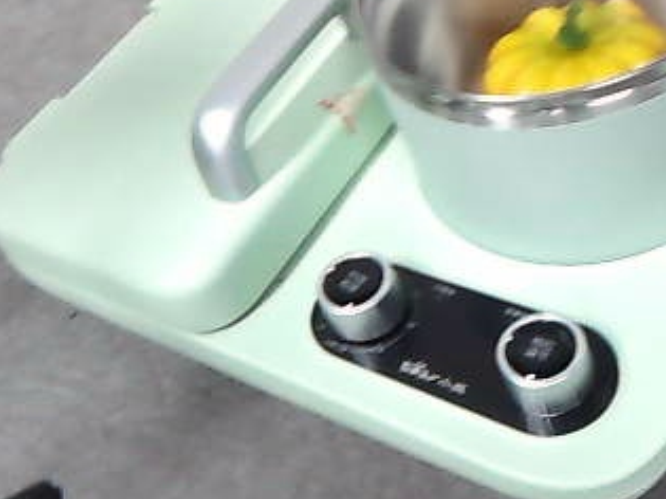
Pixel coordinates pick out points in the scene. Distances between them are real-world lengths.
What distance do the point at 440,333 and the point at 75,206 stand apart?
0.611 ft

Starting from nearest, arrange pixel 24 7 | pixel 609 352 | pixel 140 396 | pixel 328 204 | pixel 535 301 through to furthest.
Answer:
pixel 609 352, pixel 535 301, pixel 328 204, pixel 140 396, pixel 24 7

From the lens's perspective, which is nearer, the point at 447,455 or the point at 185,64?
the point at 447,455

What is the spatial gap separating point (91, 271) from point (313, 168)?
0.356ft

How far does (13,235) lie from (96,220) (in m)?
0.049

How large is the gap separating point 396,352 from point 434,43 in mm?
131

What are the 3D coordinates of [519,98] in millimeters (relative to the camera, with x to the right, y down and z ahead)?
(63, -51, 321)

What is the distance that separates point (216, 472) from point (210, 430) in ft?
0.080

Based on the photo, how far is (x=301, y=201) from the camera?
42.6 cm

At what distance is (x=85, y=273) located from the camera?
439 millimetres

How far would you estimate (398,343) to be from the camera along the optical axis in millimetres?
380

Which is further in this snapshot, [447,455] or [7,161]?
[7,161]

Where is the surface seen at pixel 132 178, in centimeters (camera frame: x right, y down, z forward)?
(-9.2, -3.2, 45.1)

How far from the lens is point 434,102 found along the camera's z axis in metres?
0.342

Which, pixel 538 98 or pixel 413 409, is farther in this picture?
pixel 413 409

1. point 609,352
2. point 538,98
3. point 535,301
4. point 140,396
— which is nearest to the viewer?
point 538,98

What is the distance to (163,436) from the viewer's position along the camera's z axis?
1.524 feet

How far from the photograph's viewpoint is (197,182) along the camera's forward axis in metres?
0.432

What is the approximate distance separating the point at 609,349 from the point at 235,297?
0.520ft

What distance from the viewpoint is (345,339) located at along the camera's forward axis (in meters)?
0.388

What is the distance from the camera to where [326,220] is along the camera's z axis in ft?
1.445

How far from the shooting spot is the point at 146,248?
41.9cm

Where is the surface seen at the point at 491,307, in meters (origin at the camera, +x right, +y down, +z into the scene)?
(0.063, 0.023, 0.374)
